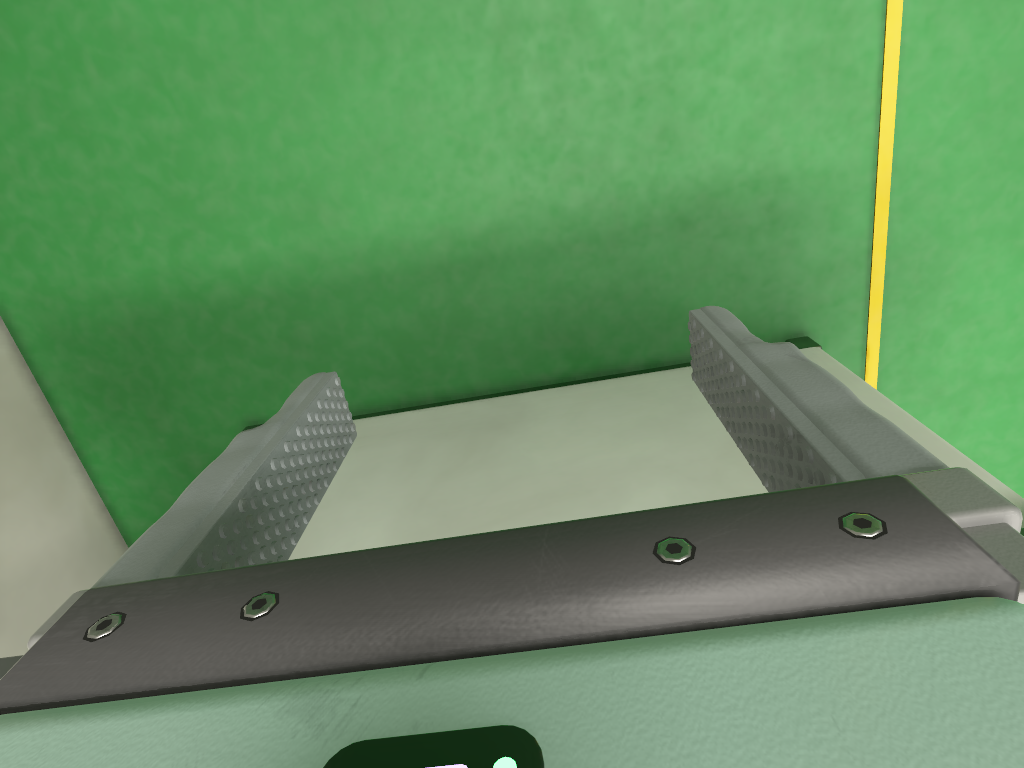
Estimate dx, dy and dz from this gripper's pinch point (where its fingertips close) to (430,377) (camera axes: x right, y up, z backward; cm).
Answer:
(-21.3, 1.4, -132.9)

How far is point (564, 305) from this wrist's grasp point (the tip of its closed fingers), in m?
1.26

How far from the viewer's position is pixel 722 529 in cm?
6.8

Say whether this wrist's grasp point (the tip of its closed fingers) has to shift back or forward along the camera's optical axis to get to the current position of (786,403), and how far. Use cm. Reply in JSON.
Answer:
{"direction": "back", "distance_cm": 7.2}

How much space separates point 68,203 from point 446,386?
979mm

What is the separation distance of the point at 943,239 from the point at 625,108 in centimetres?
80.4

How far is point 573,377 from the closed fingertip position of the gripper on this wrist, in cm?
133.0

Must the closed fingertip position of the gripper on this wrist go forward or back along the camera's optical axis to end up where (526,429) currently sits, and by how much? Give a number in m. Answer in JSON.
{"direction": "forward", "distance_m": 1.077}

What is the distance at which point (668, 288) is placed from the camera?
1407 millimetres

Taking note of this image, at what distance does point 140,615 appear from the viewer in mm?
74

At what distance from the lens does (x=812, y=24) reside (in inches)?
46.60

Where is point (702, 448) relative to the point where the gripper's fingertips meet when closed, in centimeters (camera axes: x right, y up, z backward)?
(34.9, -12.1, -88.2)

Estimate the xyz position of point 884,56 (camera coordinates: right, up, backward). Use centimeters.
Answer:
(76.8, 67.5, -119.8)

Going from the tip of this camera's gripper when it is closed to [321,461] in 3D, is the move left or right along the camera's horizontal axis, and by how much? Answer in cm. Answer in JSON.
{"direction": "left", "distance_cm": 5.5}

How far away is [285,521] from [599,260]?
131.3cm

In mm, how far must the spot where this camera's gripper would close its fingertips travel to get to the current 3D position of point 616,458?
936

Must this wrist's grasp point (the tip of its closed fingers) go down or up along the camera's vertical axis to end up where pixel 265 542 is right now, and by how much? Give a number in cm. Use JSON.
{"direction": "down", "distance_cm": 3.8}

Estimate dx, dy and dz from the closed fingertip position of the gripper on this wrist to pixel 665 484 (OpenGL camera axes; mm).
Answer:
(260, -173, -802)

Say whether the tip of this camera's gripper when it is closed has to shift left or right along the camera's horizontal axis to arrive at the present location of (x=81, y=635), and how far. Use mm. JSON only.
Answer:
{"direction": "left", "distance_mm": 55}

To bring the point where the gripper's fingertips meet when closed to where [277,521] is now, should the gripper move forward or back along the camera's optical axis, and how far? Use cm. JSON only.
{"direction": "back", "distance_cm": 5.0}
